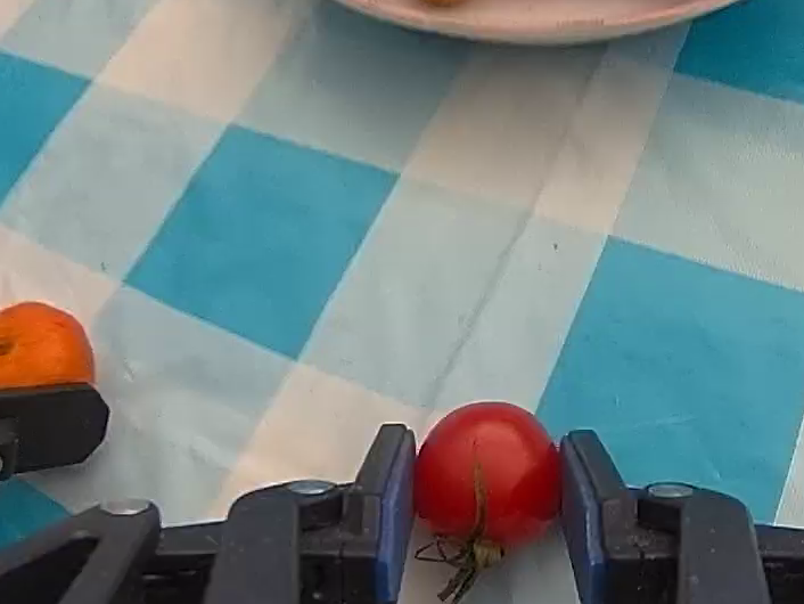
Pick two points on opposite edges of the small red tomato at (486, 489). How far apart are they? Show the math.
Real span ~ 2.3 cm
Opposite edges: (486, 402), (486, 540)
Span in the image = 540 - 402 = 138 px
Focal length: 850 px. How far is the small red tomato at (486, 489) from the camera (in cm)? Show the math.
Distance from the camera = focal length * real span / span in the image = 850 * 2.3 / 138 = 14.2 cm
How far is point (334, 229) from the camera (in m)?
0.214
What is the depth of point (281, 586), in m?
0.075
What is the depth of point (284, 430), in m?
0.186
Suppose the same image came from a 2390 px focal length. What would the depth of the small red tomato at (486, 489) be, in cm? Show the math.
Distance from the camera = focal length * real span / span in the image = 2390 * 2.3 / 138 = 39.8 cm
